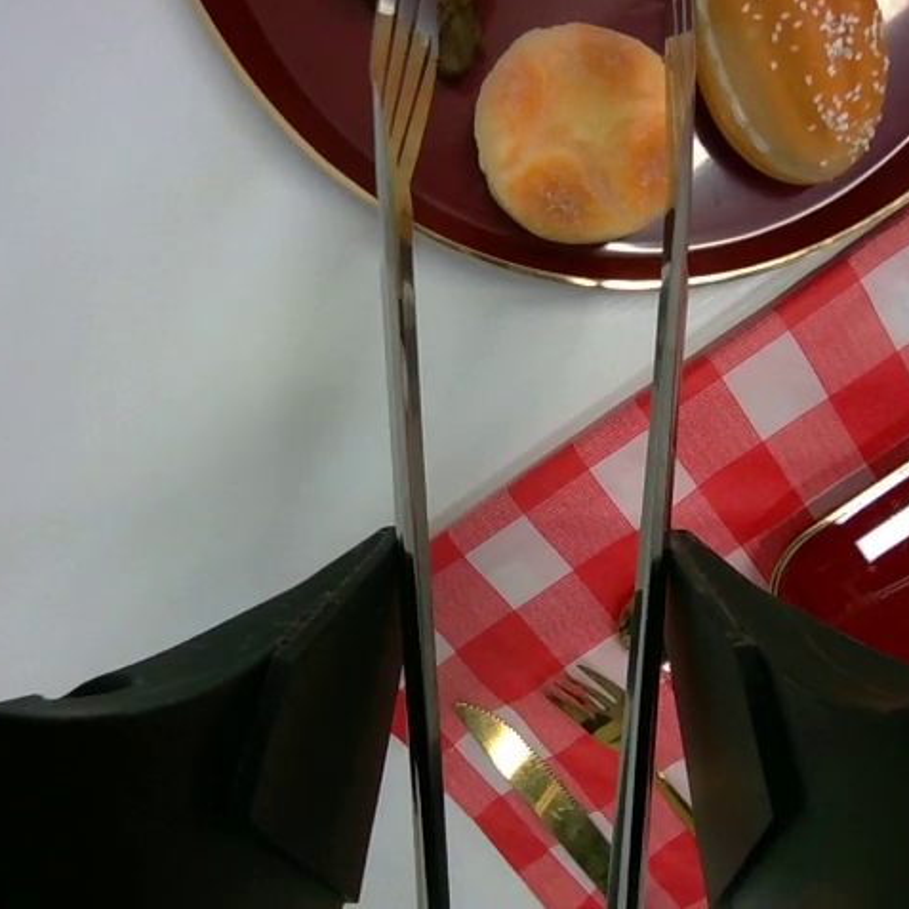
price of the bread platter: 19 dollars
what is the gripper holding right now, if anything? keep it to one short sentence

it isn't holding anything.

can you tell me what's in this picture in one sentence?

a gripper with two long forks for fingers reaches over a white table toward a dark red plate with bread on it, next to a red and white checkered cloth with gold cutlery.

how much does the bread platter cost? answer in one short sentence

the bread platter costs 19 dollars.

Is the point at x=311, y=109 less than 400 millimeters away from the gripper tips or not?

yes

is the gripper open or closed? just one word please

open

